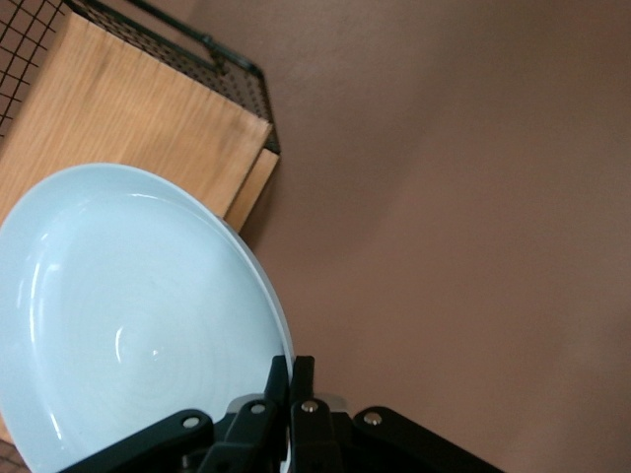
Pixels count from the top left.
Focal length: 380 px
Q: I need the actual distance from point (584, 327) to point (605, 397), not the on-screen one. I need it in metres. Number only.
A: 0.097
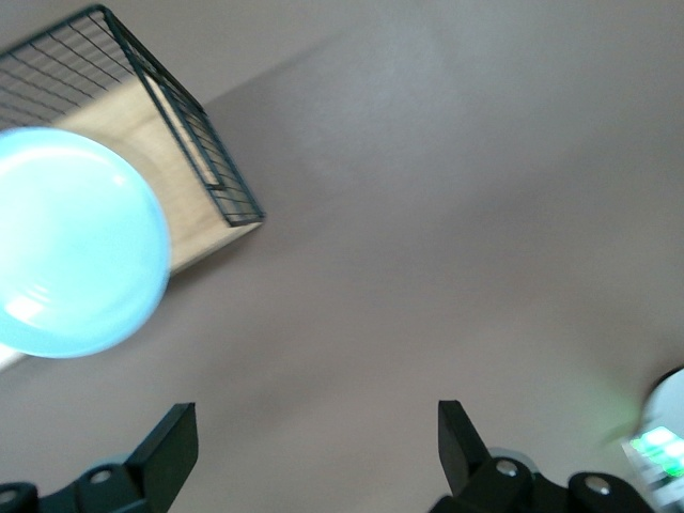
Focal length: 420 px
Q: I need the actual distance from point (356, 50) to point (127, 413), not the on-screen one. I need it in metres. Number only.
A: 0.547
